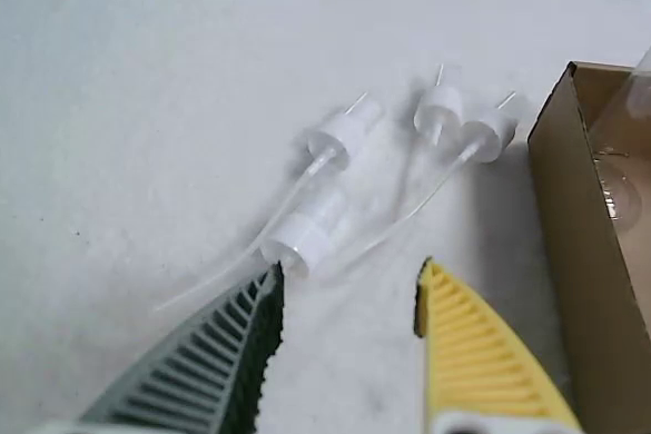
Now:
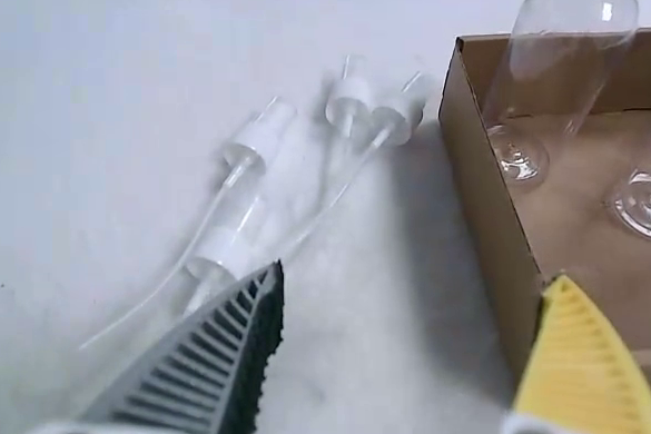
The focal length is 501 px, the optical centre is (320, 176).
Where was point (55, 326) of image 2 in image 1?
[125, 283]
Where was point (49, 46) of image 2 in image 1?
[148, 8]
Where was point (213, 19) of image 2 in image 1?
[308, 6]
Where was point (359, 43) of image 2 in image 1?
[453, 53]
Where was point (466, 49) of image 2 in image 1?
[577, 75]
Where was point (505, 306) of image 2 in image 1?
[586, 350]
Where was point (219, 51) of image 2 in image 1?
[311, 39]
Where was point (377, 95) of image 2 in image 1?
[470, 108]
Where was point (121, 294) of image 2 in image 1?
[192, 263]
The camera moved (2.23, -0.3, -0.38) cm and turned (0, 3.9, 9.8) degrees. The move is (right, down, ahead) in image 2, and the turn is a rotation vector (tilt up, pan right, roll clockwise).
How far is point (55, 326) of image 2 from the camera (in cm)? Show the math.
In image 1: (125, 283)
Lens distortion: small
Without the rotation = (125, 283) rotated by (0, -3.9, -9.8) degrees = (107, 322)
Shift in x = 107 - 55 = 52 px
Pixels from centre = 107 - 320 = -213 px
Depth = (focal length · move right - pixels from centre · move ahead) / shift = (501 · 2.23 - (-213) · (-0.38)) / 52 = (1117.23 - 80.94) / 52 = 1036.29 / 52 = 19.9 cm
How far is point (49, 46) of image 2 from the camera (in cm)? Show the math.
In image 1: (148, 8)
Lens distortion: small
Without the rotation = (148, 8) rotated by (0, -3.9, -9.8) degrees = (82, 39)
Shift in x = 82 - 49 = 33 px
Pixels from centre = 82 - 320 = -238 px
Depth = (focal length · move right - pixels from centre · move ahead) / shift = (501 · 2.23 - (-238) · (-0.38)) / 33 = (1117.23 - 90.44) / 33 = 1026.79 / 33 = 31.1 cm
